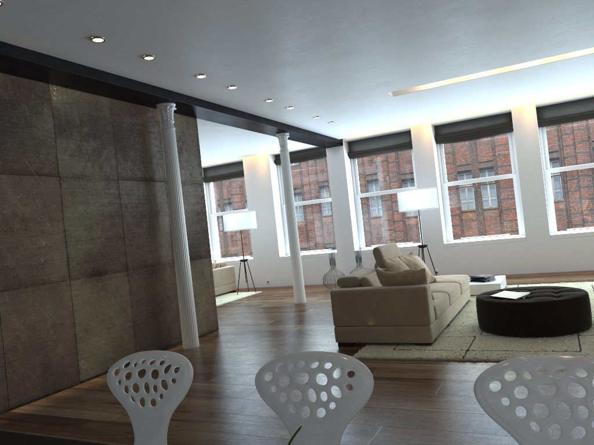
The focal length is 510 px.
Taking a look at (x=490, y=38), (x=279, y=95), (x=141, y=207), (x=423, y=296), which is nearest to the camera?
(x=423, y=296)

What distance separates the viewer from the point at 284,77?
5894 millimetres

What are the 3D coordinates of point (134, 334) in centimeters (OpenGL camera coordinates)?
(-177, -122, -562)

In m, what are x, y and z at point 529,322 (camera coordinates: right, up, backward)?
(2.15, -0.93, -4.76)

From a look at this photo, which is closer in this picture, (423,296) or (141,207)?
(423,296)

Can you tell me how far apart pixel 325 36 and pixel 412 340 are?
2.98 metres

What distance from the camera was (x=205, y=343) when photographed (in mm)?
6191

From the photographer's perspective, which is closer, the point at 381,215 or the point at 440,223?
the point at 440,223

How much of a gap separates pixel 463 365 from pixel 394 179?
679 cm

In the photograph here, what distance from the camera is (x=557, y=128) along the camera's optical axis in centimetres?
930

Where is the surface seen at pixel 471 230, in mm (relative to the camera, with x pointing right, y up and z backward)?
(3395, -163, -9984)

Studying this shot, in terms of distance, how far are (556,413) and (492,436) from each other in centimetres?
170

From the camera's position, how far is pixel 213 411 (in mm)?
3756

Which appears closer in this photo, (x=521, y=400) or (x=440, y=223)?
(x=521, y=400)

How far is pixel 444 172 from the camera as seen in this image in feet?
33.5

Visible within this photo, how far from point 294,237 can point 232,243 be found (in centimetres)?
410

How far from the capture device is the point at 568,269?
29.5 feet

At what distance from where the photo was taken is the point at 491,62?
20.3 ft

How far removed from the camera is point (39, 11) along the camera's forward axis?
366 centimetres

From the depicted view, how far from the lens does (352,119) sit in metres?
8.69

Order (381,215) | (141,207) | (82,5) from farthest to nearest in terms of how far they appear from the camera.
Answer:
(381,215)
(141,207)
(82,5)

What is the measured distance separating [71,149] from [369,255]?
6.76 meters

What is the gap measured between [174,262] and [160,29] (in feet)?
9.78
